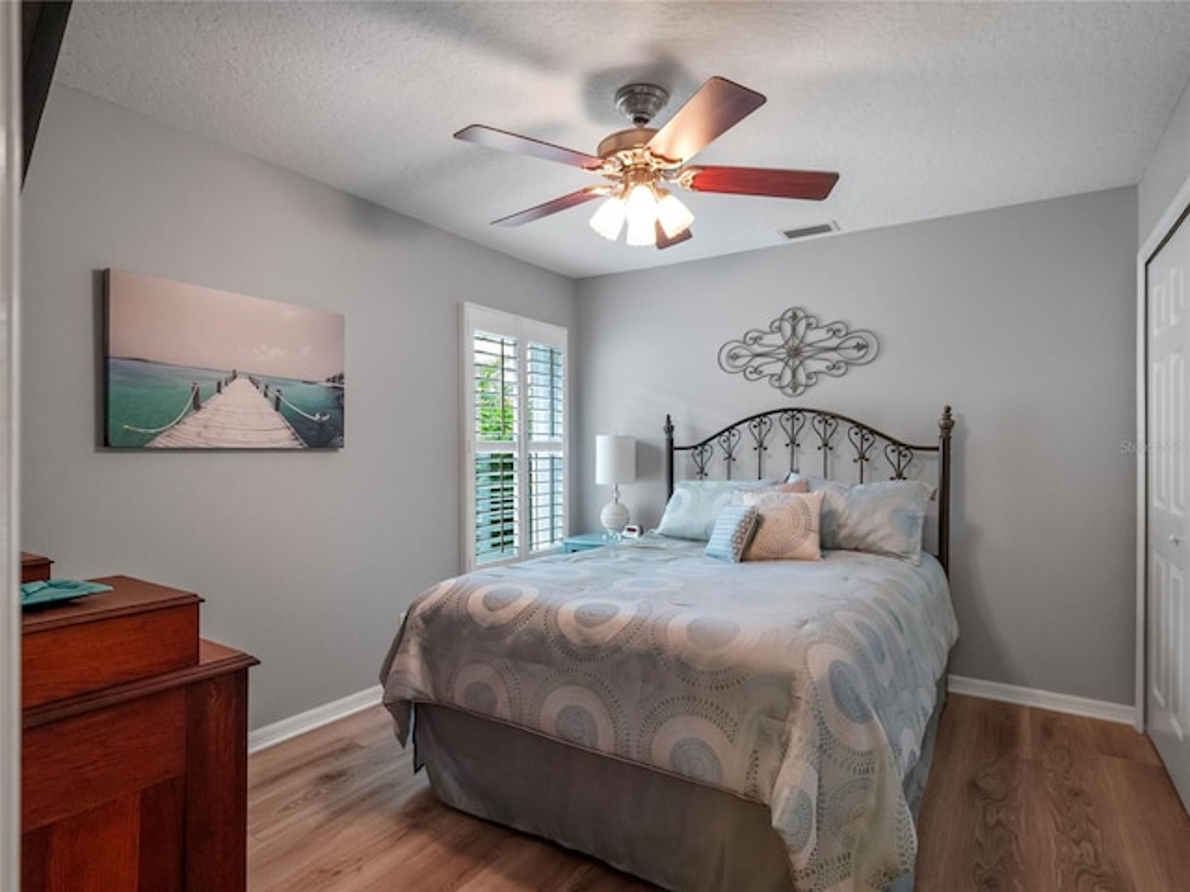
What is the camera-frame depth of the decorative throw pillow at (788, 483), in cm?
340.2
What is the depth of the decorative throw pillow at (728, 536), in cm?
298.8
